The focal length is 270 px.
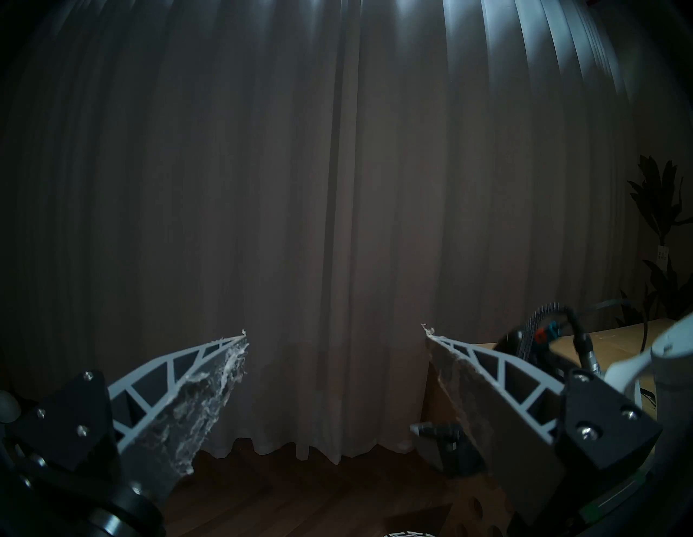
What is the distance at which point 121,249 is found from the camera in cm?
88.7

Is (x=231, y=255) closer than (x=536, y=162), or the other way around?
(x=231, y=255)

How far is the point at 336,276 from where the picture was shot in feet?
3.25

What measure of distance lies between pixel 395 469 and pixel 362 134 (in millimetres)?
1368

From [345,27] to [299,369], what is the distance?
4.550 feet

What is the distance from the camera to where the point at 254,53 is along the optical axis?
0.89 metres

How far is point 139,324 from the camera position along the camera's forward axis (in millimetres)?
923

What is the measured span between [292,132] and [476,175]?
779mm

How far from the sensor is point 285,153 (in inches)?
37.13

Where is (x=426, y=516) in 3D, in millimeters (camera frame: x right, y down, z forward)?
(302, 892, 779)

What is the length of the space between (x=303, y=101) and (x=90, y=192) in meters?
0.89

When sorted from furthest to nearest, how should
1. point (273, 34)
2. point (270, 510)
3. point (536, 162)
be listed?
point (536, 162), point (273, 34), point (270, 510)

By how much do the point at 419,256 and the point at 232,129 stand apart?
0.86 m

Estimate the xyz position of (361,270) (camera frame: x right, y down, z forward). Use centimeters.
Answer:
(7.7, 1.3, 101.6)

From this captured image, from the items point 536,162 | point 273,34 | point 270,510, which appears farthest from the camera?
point 536,162

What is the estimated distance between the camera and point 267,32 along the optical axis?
886mm

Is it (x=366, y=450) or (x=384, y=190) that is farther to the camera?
(x=366, y=450)

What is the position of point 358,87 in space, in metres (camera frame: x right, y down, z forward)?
(0.064, -0.683, 0.941)

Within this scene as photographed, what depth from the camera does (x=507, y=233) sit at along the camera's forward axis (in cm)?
112.8

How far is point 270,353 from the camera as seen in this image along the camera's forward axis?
3.354 ft

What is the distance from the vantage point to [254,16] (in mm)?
863

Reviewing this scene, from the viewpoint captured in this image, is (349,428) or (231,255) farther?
(349,428)

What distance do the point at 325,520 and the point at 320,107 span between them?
4.804 feet
